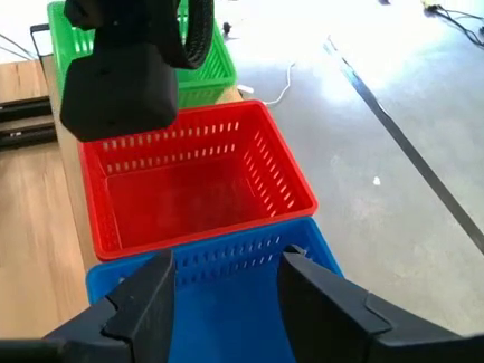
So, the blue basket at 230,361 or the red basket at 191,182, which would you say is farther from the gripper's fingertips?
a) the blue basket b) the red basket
b
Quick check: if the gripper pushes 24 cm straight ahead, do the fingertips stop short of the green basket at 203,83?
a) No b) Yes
b
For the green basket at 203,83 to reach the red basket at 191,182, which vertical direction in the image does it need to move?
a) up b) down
b
